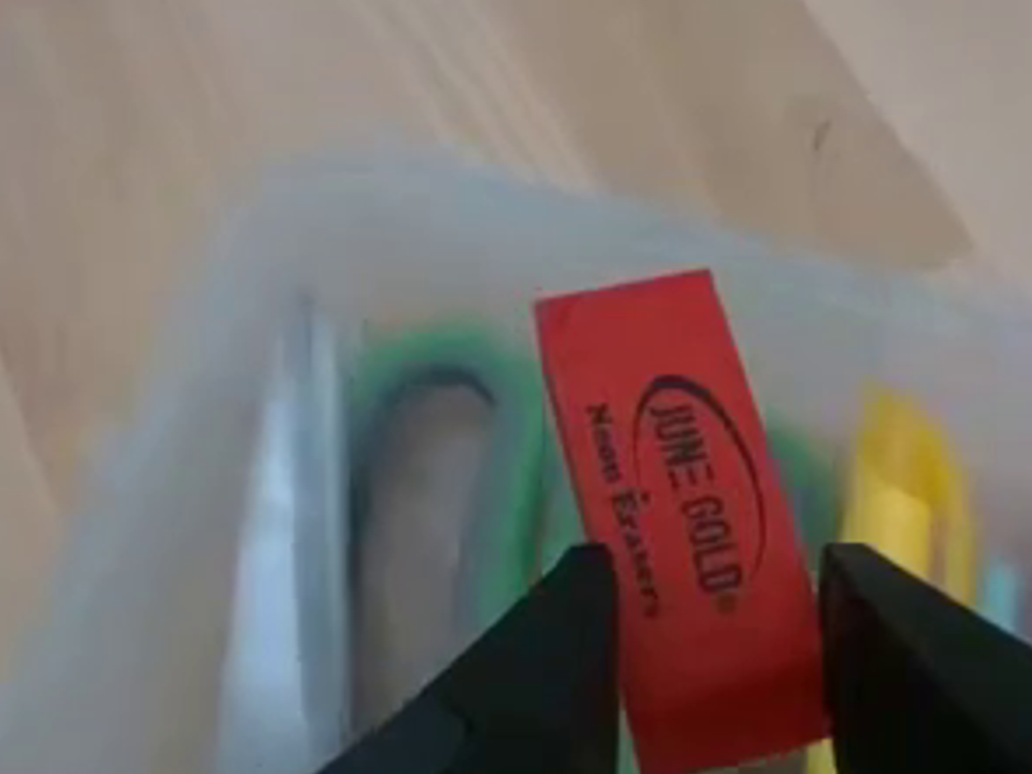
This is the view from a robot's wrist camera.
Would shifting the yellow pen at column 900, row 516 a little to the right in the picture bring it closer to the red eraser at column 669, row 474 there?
no

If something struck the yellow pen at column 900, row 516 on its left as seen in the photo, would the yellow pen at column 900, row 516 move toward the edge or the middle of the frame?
the edge

